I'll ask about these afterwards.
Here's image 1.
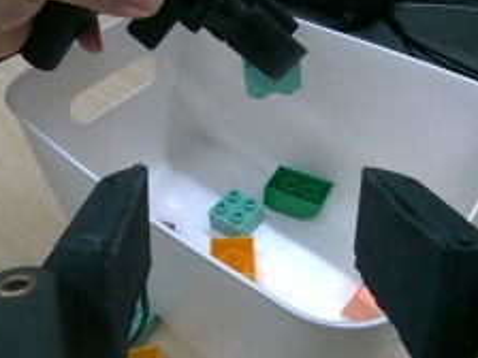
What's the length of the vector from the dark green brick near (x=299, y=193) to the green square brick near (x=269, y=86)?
133 mm
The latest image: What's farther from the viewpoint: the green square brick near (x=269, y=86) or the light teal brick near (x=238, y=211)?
the light teal brick
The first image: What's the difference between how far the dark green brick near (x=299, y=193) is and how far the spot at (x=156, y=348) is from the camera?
84 mm
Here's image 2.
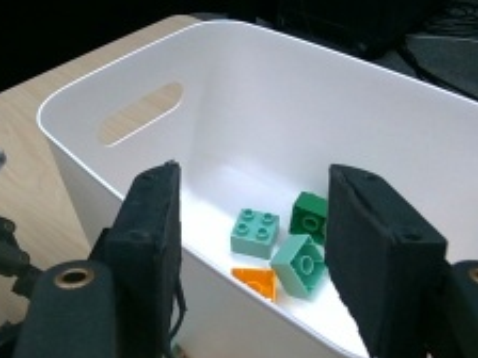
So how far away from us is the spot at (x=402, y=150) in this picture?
319 mm
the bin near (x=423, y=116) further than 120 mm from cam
yes
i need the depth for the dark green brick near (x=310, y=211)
363 mm
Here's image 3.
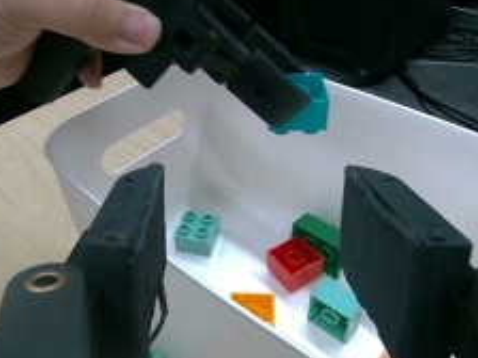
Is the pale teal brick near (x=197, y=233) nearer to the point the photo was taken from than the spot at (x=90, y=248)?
no
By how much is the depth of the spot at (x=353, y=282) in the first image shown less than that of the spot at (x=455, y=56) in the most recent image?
1711 mm
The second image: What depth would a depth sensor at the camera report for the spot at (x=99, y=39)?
1174 mm
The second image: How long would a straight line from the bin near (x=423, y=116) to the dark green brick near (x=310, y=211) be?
112 mm
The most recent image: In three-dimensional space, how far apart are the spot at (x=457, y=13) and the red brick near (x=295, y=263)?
2380 mm
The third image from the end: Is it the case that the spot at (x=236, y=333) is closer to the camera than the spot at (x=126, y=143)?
yes
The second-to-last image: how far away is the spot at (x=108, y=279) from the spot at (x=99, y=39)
1219 mm
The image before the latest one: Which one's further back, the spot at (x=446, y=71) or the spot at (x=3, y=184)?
the spot at (x=446, y=71)
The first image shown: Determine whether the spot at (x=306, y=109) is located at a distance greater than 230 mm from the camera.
yes
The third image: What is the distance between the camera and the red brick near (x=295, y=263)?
363 mm
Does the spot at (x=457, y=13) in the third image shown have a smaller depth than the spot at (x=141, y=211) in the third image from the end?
no
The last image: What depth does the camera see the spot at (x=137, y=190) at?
88 mm
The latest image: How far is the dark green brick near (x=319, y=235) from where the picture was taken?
368 mm
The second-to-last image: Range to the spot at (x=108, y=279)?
67 mm
